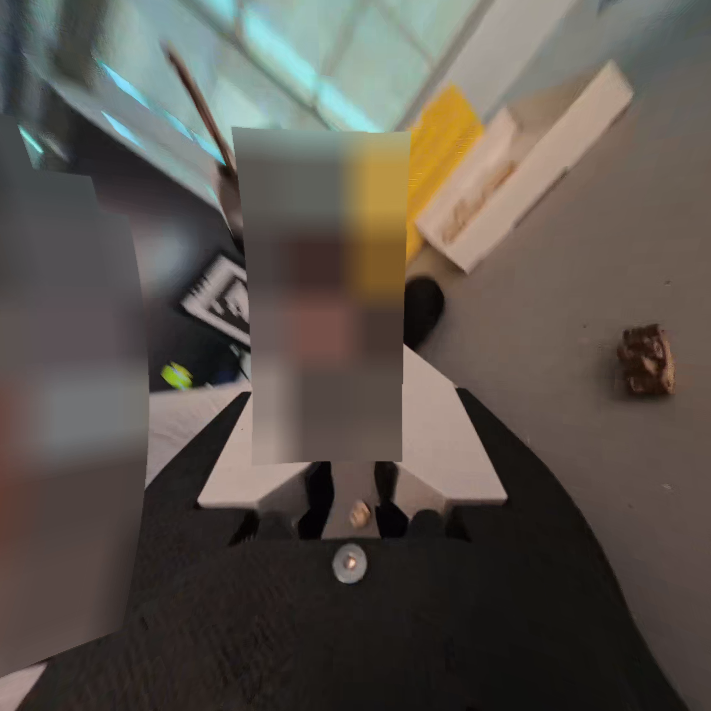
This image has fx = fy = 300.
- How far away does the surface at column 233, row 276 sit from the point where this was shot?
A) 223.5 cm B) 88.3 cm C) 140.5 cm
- B) 88.3 cm
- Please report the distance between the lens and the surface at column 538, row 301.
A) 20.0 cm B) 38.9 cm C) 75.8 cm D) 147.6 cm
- A) 20.0 cm
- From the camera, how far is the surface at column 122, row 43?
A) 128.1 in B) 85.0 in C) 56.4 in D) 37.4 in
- B) 85.0 in
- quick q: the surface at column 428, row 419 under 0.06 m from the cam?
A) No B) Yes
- A) No
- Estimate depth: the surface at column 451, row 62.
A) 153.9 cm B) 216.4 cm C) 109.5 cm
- B) 216.4 cm
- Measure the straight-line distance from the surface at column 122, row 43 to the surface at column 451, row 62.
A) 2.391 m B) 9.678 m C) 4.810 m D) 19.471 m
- A) 2.391 m
